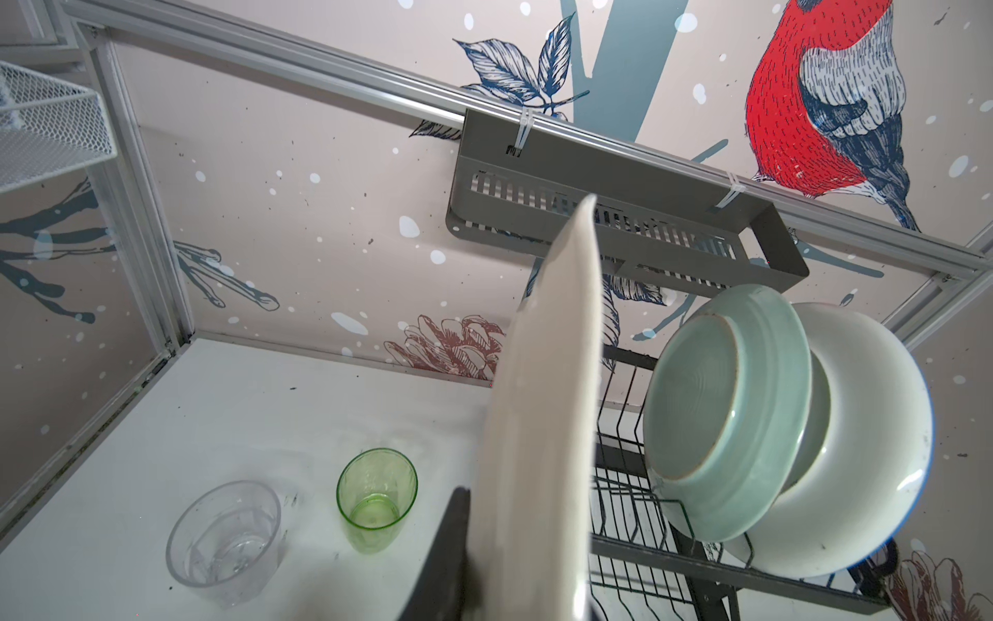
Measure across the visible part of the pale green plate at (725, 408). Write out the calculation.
True size ≈ 18.1 cm
Edge pixels: (687, 535), (765, 287)
Size in the image = √((765 − 687)² + (535 − 287)²) = 260 px
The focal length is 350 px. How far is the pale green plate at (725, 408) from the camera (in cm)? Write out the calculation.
Distance from the camera = focal length × true size ÷ size in the image = 350 × 18.1 ÷ 260 = 24.4 cm
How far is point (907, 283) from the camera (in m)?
0.580
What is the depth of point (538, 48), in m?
0.405
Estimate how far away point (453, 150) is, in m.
0.461
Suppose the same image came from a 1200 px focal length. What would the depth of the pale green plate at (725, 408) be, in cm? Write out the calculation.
Distance from the camera = focal length × true size ÷ size in the image = 1200 × 18.1 ÷ 260 = 83.5 cm
